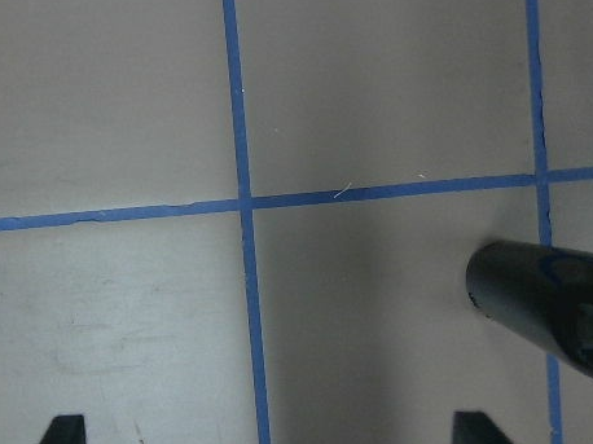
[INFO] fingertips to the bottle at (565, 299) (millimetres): 263
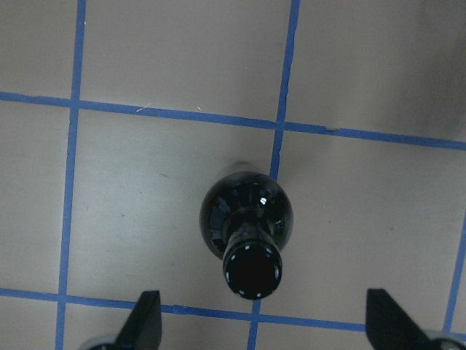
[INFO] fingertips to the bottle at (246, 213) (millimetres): 68
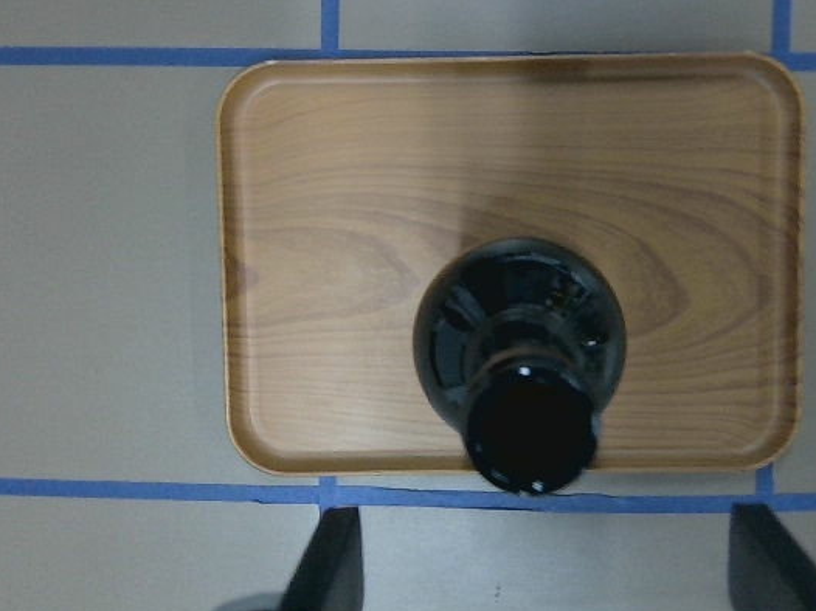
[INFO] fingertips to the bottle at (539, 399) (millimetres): 31
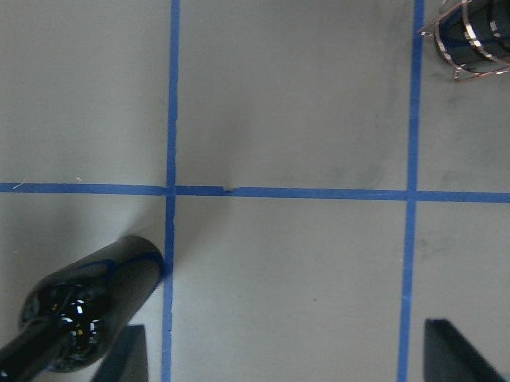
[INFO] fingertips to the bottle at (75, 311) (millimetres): 198
